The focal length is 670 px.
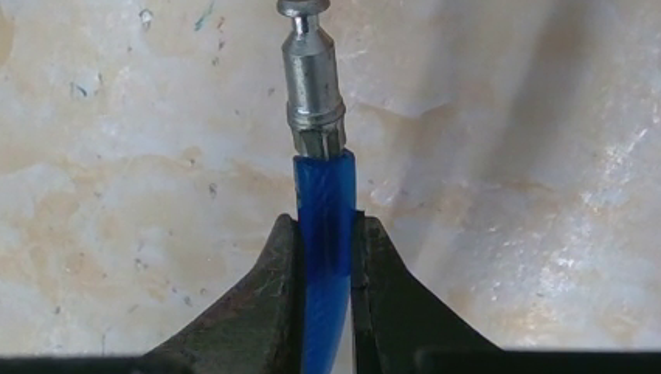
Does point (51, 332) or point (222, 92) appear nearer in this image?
point (222, 92)

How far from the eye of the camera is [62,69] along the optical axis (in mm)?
217

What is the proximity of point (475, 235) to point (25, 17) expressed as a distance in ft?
0.516

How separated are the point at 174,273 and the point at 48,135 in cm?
6.3

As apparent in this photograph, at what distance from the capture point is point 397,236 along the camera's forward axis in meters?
0.202

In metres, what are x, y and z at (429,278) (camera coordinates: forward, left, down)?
(0.204, -0.030, 0.027)

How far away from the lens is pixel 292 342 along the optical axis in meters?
0.081

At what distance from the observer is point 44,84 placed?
22.1 centimetres

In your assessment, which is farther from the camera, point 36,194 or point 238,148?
point 36,194

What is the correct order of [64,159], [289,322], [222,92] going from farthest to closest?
[64,159] → [222,92] → [289,322]

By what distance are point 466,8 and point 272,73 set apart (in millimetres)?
59

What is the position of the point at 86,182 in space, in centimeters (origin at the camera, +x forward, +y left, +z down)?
(22.9, 8.2, -0.2)

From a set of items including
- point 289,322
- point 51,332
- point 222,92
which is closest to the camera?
point 289,322

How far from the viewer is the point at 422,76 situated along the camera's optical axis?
0.184 meters

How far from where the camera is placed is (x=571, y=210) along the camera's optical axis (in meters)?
0.184

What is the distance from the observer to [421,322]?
87mm

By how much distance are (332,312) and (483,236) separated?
0.070 m

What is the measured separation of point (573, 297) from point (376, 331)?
12.6cm

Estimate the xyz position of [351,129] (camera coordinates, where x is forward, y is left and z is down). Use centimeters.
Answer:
(19.5, -0.6, -1.7)

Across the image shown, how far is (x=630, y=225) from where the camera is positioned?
18.1cm

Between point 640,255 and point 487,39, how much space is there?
0.238 feet

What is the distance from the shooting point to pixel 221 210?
0.217 m

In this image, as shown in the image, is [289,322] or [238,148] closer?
[289,322]
